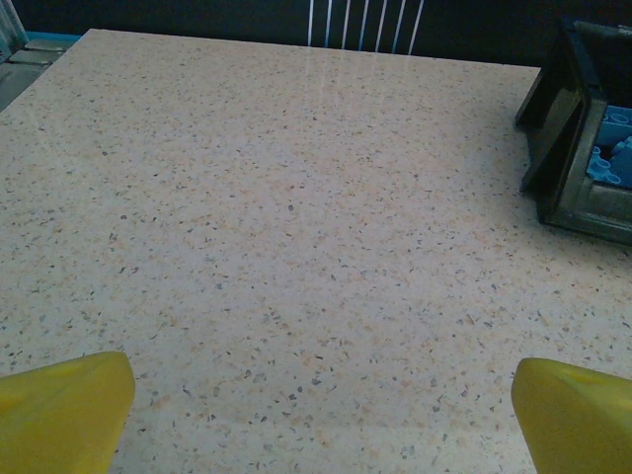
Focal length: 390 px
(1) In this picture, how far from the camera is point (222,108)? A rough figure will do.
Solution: 31 cm
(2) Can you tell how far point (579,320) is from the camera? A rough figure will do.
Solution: 20 cm
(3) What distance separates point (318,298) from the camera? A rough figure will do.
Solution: 20 cm
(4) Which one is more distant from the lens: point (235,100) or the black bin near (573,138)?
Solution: point (235,100)
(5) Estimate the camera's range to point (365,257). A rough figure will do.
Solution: 22 cm
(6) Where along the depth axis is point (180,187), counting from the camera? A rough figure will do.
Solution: 25 cm
